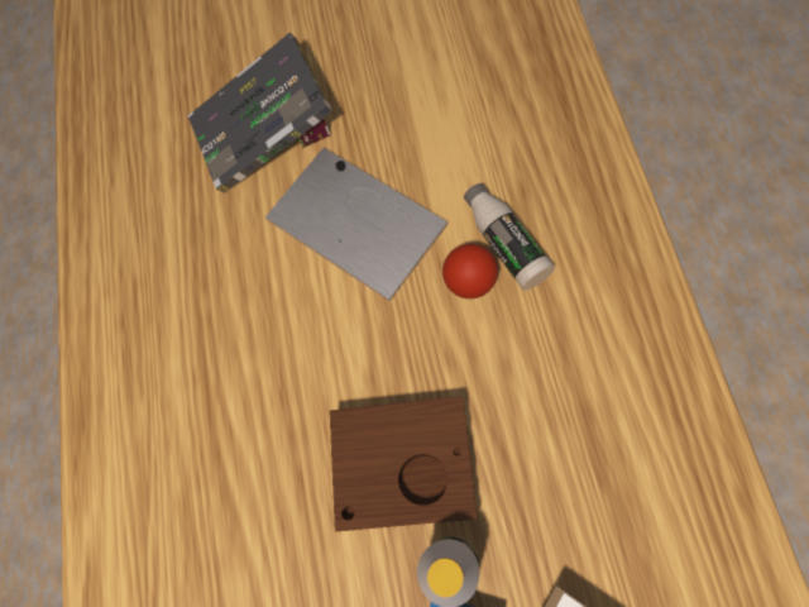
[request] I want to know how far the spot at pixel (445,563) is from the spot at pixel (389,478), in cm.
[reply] 15.2
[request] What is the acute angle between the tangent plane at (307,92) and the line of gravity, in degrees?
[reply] 71
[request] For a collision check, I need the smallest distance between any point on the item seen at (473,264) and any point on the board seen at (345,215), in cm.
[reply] 3.9
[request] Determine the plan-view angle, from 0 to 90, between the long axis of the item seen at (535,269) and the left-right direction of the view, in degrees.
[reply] 59
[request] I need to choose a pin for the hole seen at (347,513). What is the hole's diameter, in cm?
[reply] 1.4
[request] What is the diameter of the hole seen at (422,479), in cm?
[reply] 5.3
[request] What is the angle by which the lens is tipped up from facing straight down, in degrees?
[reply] 20
